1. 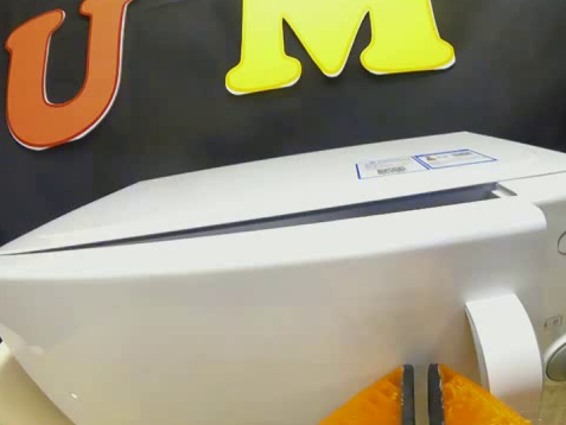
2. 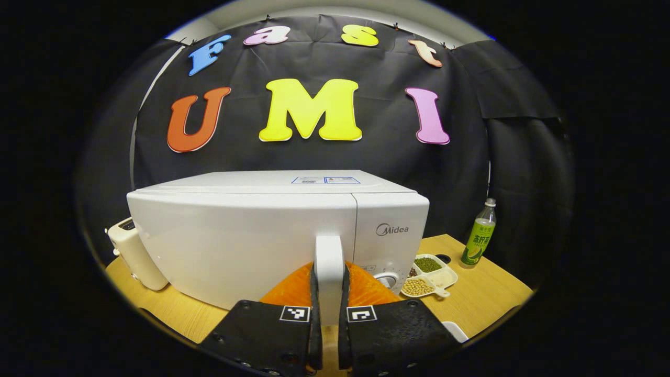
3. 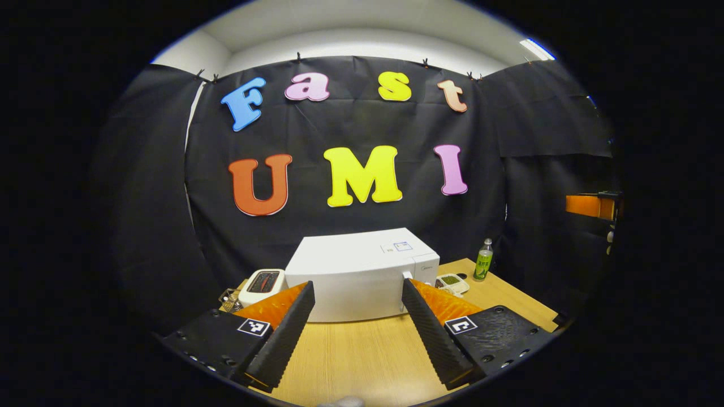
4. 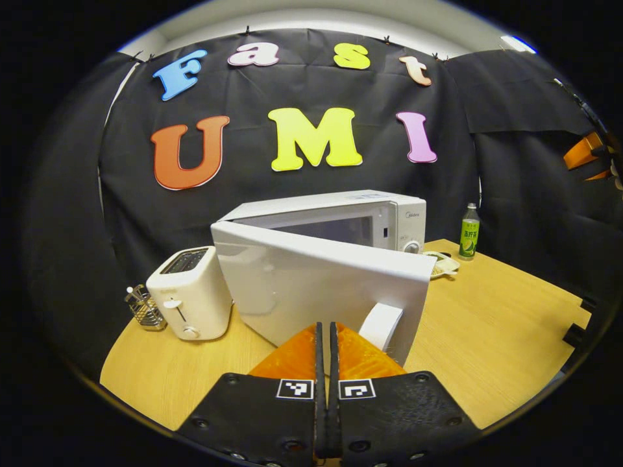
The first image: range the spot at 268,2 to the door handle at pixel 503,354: 61.9 cm
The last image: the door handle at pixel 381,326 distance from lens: 12.2 cm
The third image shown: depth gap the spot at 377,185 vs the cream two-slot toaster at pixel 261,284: 39.3 cm
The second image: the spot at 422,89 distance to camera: 52.2 cm
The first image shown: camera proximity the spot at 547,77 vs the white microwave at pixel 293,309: The white microwave at pixel 293,309
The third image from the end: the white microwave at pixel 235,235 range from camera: 13.7 cm
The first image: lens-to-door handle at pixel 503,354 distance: 10.9 cm
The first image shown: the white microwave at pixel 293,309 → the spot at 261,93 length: 48.9 cm
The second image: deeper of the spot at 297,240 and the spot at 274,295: The spot at 297,240
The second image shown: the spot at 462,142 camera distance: 56.3 cm
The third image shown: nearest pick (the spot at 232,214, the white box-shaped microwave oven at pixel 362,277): The white box-shaped microwave oven at pixel 362,277
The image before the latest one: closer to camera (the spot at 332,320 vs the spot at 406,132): The spot at 332,320
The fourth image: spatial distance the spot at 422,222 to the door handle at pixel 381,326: 33.1 cm
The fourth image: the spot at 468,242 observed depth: 52.4 cm
